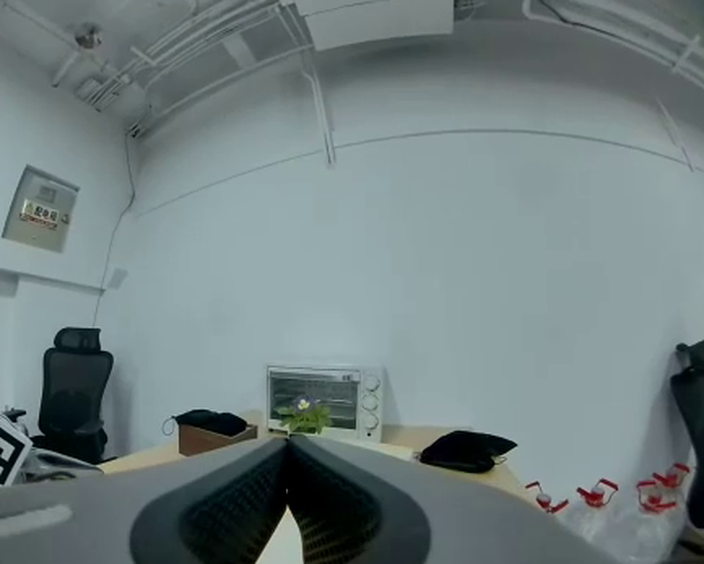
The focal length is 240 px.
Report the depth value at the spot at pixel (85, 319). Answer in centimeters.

approximately 108.6 centimeters

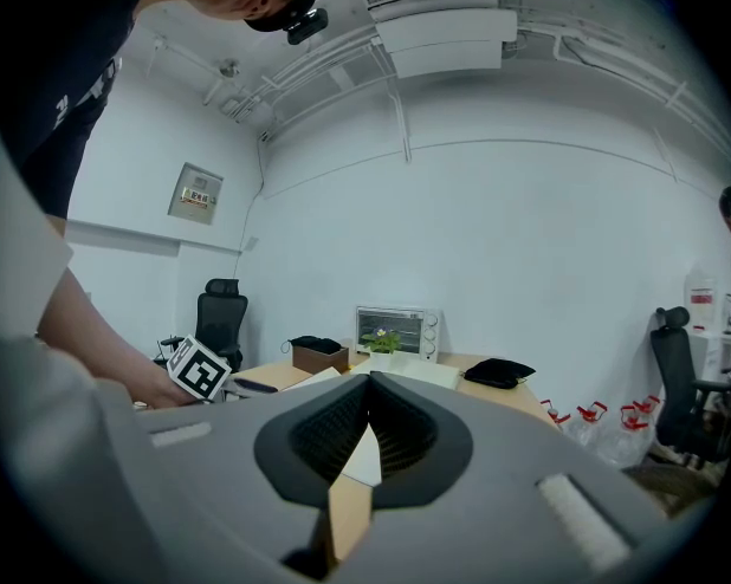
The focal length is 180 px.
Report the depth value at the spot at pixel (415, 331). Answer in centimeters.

approximately 77.4 centimeters

